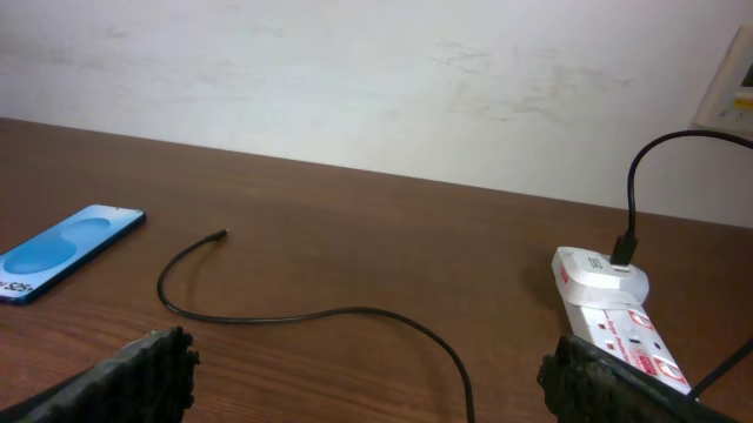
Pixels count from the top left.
- Is it wrong to say the white adapter @ (602, 288) isn't to the right of the phone @ (48, 257)?
= yes
- From the viewpoint of someone looking back toward the camera, is the white adapter @ (602, 288) on their right or left?
= left
